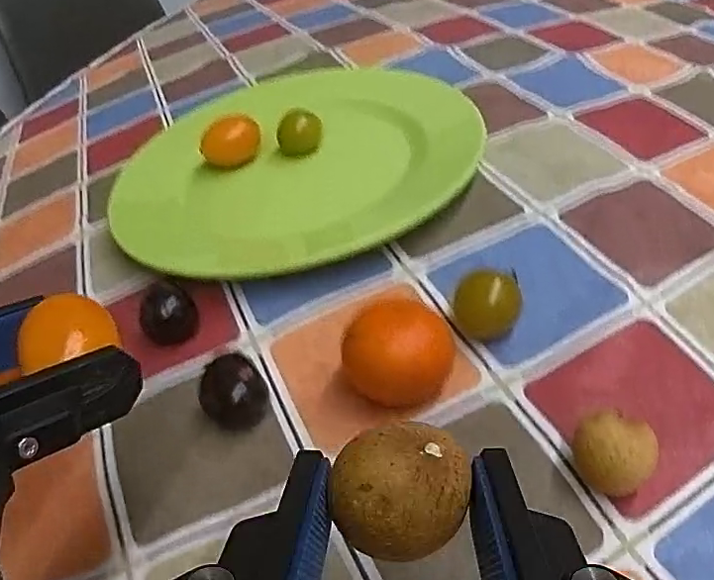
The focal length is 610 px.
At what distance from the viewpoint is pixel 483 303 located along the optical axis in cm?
22.7

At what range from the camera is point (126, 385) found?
0.473ft

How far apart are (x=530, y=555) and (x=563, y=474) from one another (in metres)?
0.11

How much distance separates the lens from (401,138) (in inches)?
14.09

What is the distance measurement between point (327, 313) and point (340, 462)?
0.15 meters

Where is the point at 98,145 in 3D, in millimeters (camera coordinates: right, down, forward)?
(-213, -118, 459)

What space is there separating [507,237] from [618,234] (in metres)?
0.05

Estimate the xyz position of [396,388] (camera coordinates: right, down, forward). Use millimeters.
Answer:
(13, 33, 205)

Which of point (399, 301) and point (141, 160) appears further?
point (141, 160)

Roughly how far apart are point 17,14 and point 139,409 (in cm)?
105.8

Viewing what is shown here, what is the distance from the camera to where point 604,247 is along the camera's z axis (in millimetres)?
267

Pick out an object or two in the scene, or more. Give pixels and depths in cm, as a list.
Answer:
- round tan-brown rough-skinned fruit [402, 490]: 10.6 cm
- pale tan fruit [615, 450]: 16.8 cm
- olive-green round fruit [488, 302]: 22.6 cm

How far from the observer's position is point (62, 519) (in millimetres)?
206

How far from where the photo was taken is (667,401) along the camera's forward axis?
20.1 centimetres

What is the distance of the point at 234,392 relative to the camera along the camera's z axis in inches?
8.54

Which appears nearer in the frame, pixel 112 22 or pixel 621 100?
pixel 621 100

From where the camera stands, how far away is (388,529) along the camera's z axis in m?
0.11

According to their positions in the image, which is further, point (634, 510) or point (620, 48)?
point (620, 48)
